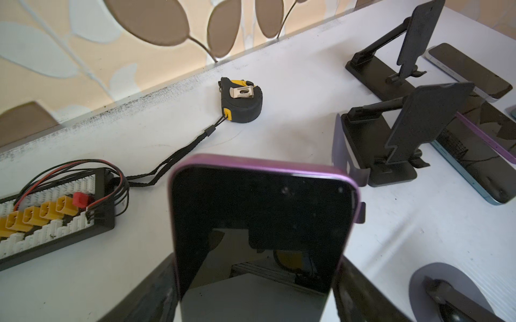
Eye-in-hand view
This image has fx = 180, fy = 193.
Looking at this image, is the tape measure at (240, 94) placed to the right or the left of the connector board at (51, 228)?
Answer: right
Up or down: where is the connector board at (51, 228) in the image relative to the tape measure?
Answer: down
